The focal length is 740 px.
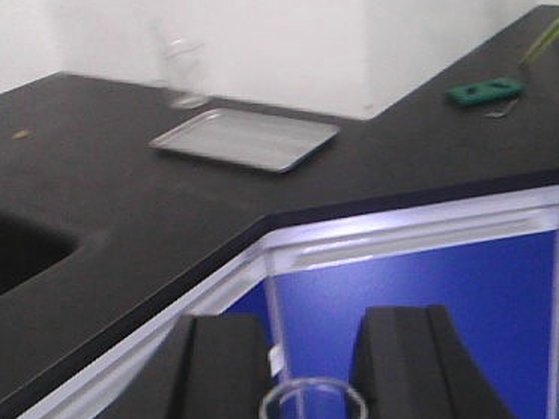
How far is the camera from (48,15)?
4.653 feet

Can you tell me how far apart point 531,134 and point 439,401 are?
3.063 feet

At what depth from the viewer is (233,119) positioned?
3.638 ft

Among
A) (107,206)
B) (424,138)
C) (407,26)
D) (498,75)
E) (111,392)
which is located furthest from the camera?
(498,75)

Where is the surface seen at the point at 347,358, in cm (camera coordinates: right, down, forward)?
(9.2, 19.9, 99.7)

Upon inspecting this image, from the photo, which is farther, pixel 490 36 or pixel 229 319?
pixel 490 36

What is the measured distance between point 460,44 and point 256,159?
0.500 metres

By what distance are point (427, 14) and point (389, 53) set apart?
12.7cm

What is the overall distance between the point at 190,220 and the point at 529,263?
448mm

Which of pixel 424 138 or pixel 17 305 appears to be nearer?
pixel 17 305

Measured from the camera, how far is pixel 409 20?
1096 mm

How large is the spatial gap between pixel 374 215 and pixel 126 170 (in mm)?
347

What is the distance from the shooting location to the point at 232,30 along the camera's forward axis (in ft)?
3.773

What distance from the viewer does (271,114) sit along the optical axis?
44.71 inches

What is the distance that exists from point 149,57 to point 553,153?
2.360ft

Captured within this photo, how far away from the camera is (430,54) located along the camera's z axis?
117.6 cm

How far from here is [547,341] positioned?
1030mm

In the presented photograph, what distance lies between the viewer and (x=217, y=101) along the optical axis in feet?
3.990

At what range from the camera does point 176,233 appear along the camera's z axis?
2.739 feet

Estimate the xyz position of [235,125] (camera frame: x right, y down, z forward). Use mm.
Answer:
(-65, -124, 1089)

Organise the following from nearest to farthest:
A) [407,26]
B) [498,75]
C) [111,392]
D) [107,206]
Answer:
[111,392], [107,206], [407,26], [498,75]

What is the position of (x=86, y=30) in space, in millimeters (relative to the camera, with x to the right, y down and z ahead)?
(-355, -330, 1371)

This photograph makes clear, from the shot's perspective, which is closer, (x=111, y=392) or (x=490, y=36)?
(x=111, y=392)
